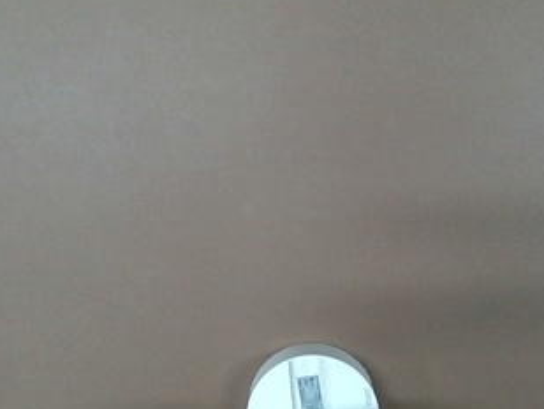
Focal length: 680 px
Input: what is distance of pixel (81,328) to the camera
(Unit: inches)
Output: 24.8 inches
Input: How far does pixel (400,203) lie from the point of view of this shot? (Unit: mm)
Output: 612 millimeters
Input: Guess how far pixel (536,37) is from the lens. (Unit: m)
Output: 0.596 meters
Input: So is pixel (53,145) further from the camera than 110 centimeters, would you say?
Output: no
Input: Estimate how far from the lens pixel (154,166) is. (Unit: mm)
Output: 614 millimeters
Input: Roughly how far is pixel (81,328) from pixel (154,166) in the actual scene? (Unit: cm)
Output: 16.5 centimeters
